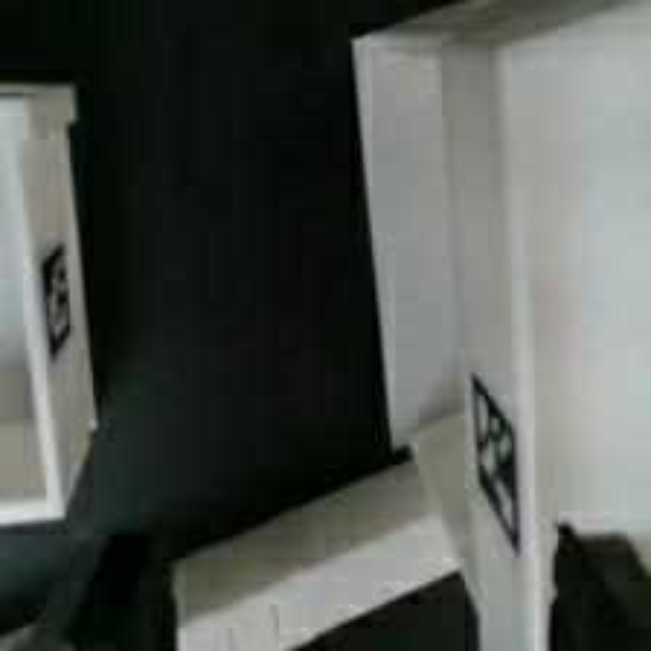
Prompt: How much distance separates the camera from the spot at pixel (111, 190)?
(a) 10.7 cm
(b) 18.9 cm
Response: (b) 18.9 cm

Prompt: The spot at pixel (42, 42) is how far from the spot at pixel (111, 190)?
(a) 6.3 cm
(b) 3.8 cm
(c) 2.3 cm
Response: (b) 3.8 cm

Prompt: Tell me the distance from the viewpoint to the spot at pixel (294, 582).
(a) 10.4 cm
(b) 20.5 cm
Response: (b) 20.5 cm

